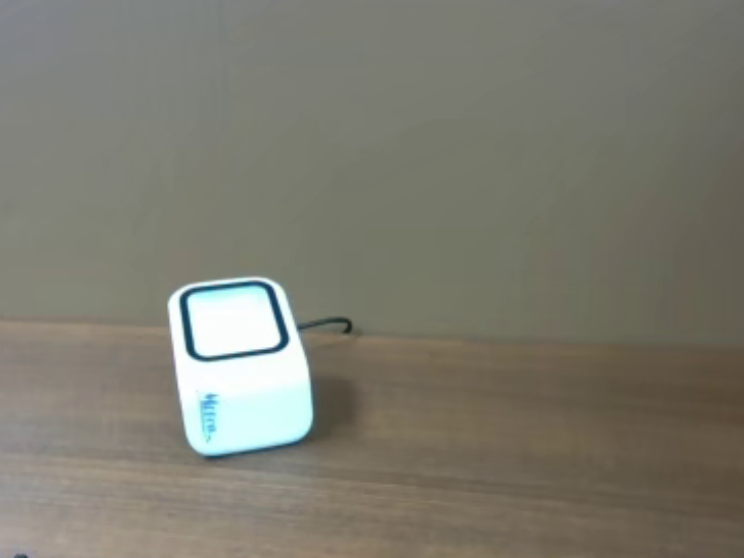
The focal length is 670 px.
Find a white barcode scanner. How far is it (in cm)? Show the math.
Location: (238, 352)
Edges: (175, 374), (305, 354)
Apparent size = sqrt((305 - 175)**2 + (374 - 354)**2) = 132 px
Actual size ~ 8.9 cm
Distance from the camera = focal length * actual size / apparent size = 670 * 8.9 / 132 = 45.2 cm
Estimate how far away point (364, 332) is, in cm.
64.9
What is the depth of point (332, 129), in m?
0.568
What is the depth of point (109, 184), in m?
0.622
